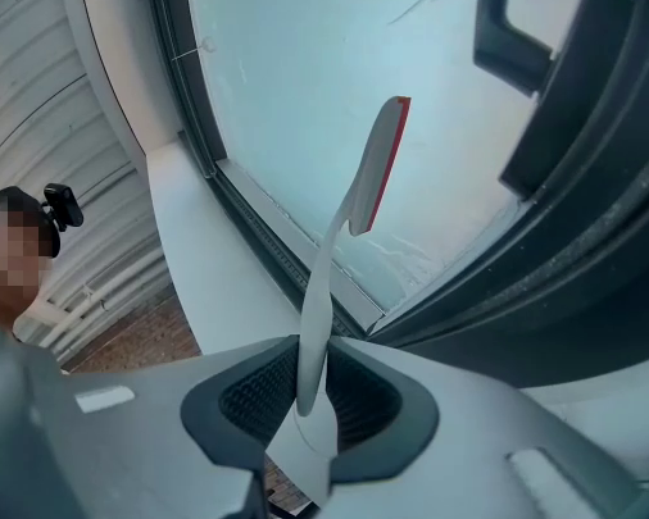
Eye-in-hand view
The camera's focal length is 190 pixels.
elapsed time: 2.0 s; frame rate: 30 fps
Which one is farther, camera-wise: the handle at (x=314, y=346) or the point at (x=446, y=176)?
The point at (x=446, y=176)
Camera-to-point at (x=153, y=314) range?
~54.6 in
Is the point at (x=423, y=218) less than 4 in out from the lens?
Nope
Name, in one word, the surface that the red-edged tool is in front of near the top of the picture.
Glass
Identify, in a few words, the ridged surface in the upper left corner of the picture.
White corrugated metal panel
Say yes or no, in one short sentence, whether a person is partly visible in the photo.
Yes, a person is partly visible.
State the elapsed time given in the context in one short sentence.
The elapsed time is 2.0 s.
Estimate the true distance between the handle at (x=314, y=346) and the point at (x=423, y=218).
~5.7 in
